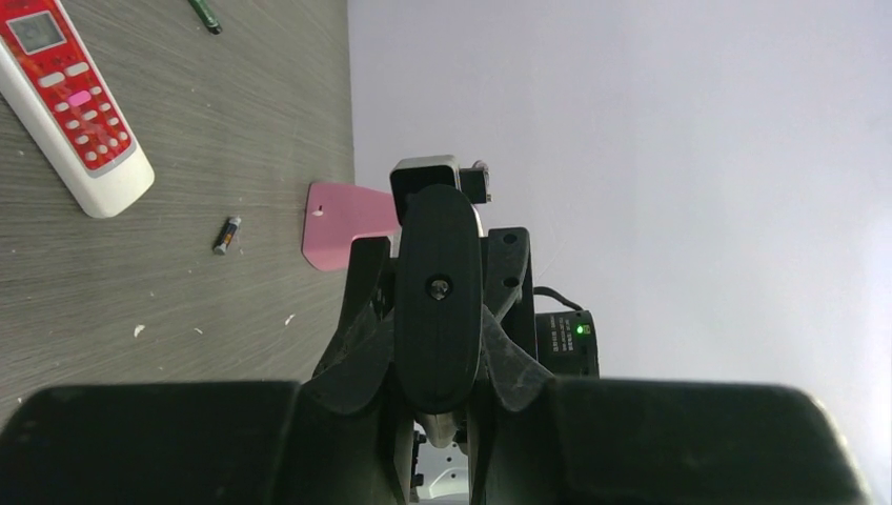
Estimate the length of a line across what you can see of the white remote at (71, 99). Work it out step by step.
Physical size ≈ 5.1 cm
Edge pixels: (25, 126), (104, 82)
Size in pixels = √((104 − 25)² + (126 − 82)²) = 90 px
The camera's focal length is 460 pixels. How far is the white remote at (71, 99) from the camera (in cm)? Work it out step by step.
Distance from the camera = focal length × physical size / size in pixels = 460 × 5.1 / 90 = 26.1 cm
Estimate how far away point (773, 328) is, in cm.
79.2
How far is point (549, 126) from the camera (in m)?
0.80
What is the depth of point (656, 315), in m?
0.81
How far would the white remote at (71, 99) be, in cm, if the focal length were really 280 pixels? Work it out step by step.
Distance from the camera = focal length × physical size / size in pixels = 280 × 5.1 / 90 = 15.9 cm
